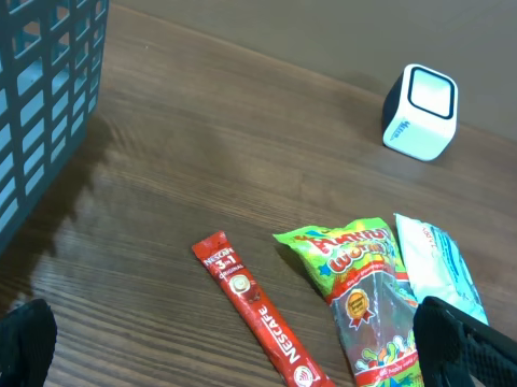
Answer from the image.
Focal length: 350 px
Q: Say how far the tool tip is from the pale blue packet @ (x=441, y=278).
A) 12.4 in
B) 6.9 in
A: A) 12.4 in
